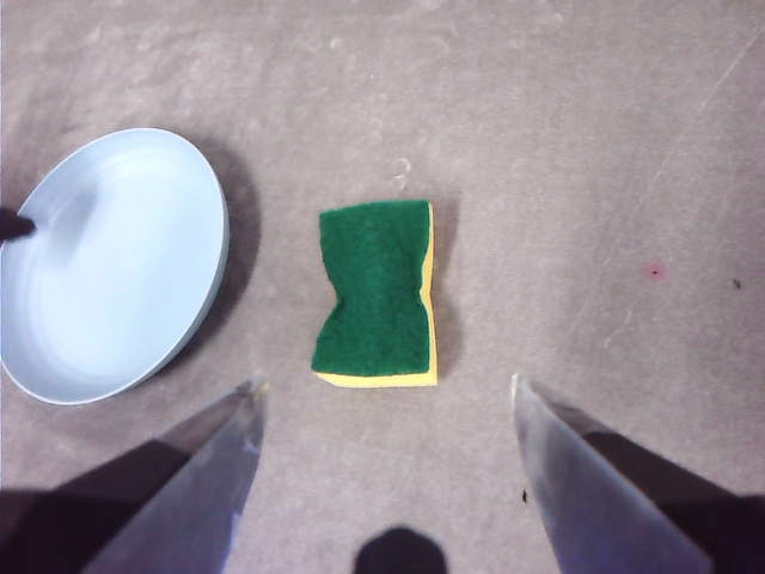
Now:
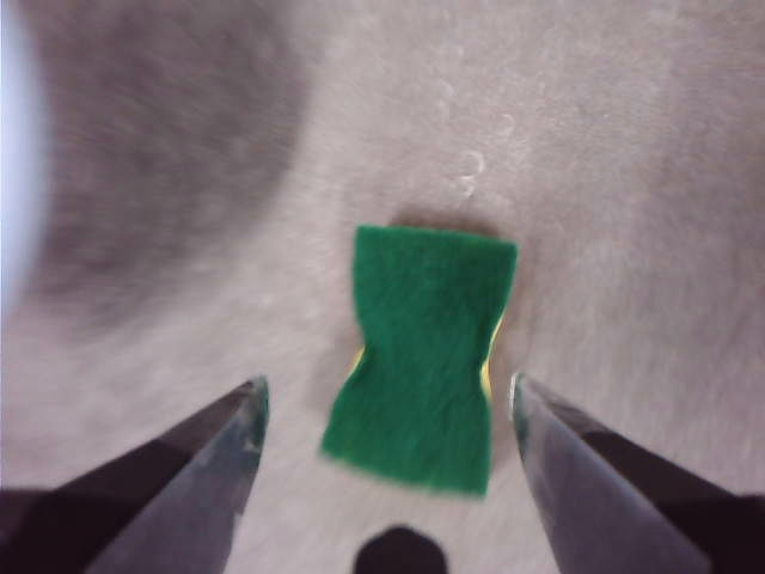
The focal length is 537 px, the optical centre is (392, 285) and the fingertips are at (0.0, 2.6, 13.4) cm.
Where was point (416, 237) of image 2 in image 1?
[358, 209]
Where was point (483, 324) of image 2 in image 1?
[413, 257]
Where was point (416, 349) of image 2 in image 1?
[367, 283]
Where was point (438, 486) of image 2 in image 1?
[395, 369]
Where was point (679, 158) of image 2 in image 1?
[543, 130]
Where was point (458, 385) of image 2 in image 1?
[399, 299]
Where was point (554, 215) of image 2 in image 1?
[463, 187]
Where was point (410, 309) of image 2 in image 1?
[360, 256]
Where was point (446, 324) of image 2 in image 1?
[386, 261]
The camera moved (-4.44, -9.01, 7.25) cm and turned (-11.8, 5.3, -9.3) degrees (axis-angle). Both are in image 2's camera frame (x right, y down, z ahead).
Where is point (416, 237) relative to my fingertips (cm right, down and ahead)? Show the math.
Same point in image 1: (358, 209)
Lens distortion: small
With the camera's turn undone = (358, 209) rotated by (11.8, -5.3, 9.3) degrees = (328, 81)
Shift in y = 81 - 237 = -156 px
Pixels from centre = 81 - 285 = -204 px
Depth = (focal length * move down - pixels from centre * move ahead) / shift = (537 * (-9.01) - (-204) * 7.25) / (-156) = (-4838.37 - (-1479)) / (-156) = -3359.37 / (-156) = 21.5 cm
Right of the camera = (x - centre x) * depth / focal length = (416 - 392) * 21.5 / 537 = 1.0 cm
Down from the camera = (y - centre y) * depth / focal length = (237 - 285) * 21.5 / 537 = -1.9 cm
Offset = (right, down, depth) - fingertips = (1.0, -1.9, 21.5) - (0.0, 2.6, 13.4) = (1.0, -4.5, 8.1) cm
Would closing now pinch that exact spot? no
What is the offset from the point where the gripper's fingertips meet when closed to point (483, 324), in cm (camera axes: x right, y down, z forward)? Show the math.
Same point in image 1: (413, 257)
Lens distortion: small
With the camera's turn undone = (413, 257) rotated by (11.8, -5.3, 9.3) degrees = (377, 144)
Shift in y = 144 - 324 = -180 px
Pixels from centre = 144 - 285 = -141 px
Depth = (focal length * move down - pixels from centre * move ahead) / shift = (537 * (-9.01) - (-141) * 7.25) / (-180) = (-4838.37 - (-1022.25)) / (-180) = -3816.12 / (-180) = 21.2 cm
Right of the camera = (x - centre x) * depth / focal length = (483 - 392) * 21.2 / 537 = 3.6 cm
Down from the camera = (y - centre y) * depth / focal length = (324 - 285) * 21.2 / 537 = 1.5 cm
Offset = (right, down, depth) - fingertips = (3.6, 1.5, 21.2) - (0.0, 2.6, 13.4) = (3.6, -1.1, 7.8) cm
Would closing now pinch that exact spot? no
